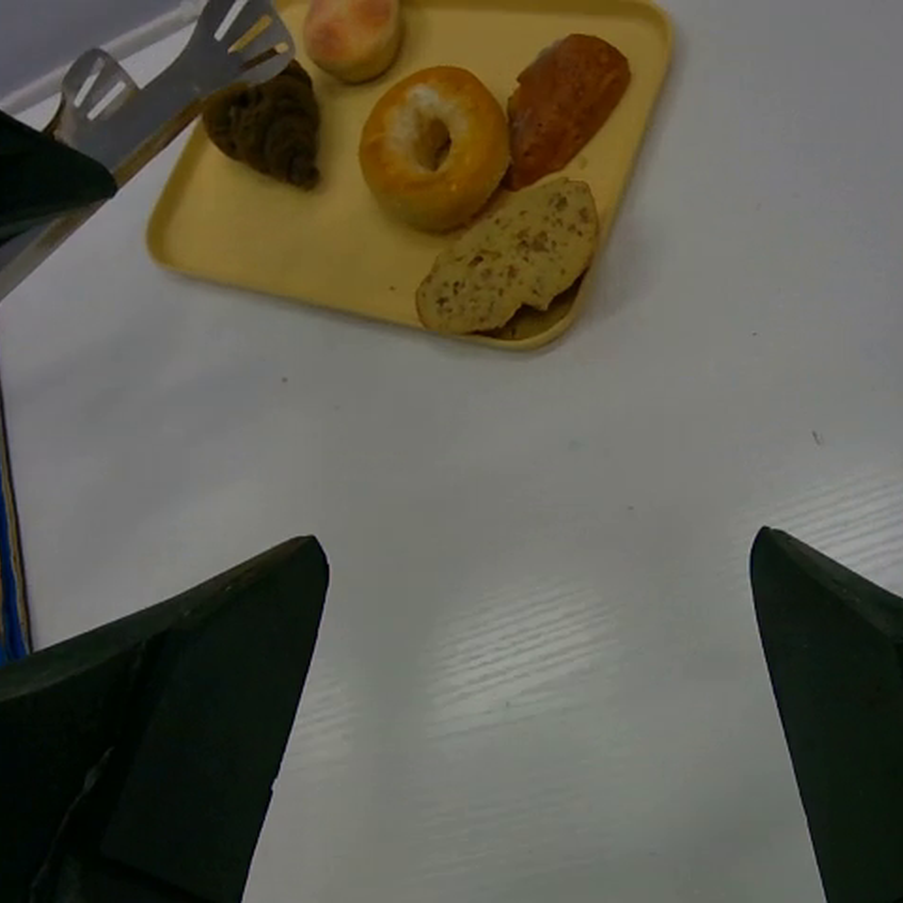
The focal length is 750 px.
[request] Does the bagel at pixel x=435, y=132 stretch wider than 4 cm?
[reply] Yes
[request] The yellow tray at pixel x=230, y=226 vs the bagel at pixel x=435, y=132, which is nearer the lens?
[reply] The bagel, it seems.
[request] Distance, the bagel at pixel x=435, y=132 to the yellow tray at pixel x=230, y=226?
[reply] 0.156 m or so.
